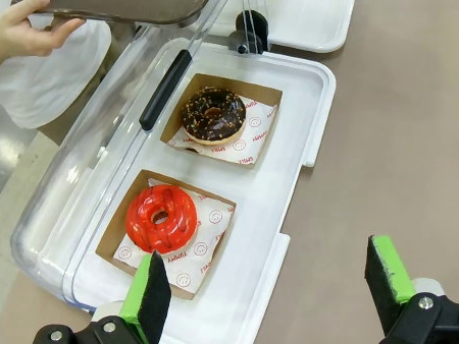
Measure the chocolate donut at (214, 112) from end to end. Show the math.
Physical size ≈ 9.2 cm
Edge pixels: (181, 115), (245, 115)
Size in the image = 245 − 181 = 64 px
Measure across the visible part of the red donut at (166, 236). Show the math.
Physical size ≈ 9.0 cm
Edge pixels: (125, 219), (196, 219)
Size in the image = 196 − 125 = 71 px
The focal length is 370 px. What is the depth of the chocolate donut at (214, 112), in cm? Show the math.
Distance = focal length × physical size / size in the image = 370 × 9.2 / 64 = 53.2 cm
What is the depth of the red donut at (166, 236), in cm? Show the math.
Distance = focal length × physical size / size in the image = 370 × 9.0 / 71 = 46.9 cm
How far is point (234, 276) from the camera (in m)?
0.426
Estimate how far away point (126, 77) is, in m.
0.367
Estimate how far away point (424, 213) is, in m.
0.445
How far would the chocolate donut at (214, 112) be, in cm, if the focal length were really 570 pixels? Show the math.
Distance = focal length × physical size / size in the image = 570 × 9.2 / 64 = 81.9 cm
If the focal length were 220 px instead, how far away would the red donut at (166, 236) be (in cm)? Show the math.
Distance = focal length × physical size / size in the image = 220 × 9.0 / 71 = 27.9 cm
